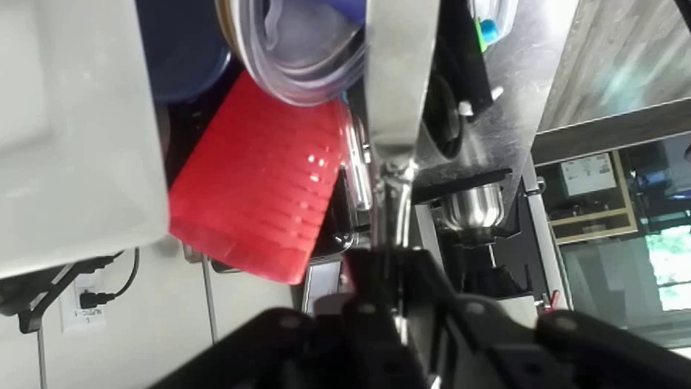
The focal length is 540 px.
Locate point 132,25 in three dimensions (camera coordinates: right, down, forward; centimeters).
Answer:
(-5.2, -4.2, 13.1)

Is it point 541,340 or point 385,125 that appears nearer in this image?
point 541,340

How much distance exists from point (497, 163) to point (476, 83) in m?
1.254

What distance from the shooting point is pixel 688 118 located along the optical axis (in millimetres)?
4729

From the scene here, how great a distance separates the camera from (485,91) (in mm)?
224

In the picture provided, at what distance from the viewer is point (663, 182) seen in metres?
5.019

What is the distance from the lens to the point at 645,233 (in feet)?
16.989

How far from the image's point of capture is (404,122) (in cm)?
15.6

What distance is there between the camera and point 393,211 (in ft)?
0.527

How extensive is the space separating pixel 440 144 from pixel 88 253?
0.495ft

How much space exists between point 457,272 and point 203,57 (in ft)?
5.306

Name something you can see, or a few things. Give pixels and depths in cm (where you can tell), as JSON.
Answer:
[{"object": "clear lid", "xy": [303, 48]}, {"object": "blade", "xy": [401, 48], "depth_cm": 14.6}]

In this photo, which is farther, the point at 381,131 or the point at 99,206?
the point at 381,131

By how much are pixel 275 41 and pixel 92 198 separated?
72 millimetres

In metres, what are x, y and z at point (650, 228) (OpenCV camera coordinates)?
(2.727, 0.316, 5.134)

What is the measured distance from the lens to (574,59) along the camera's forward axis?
331.9 centimetres

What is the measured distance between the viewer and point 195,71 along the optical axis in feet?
0.599

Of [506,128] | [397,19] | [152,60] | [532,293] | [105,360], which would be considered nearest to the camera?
[397,19]
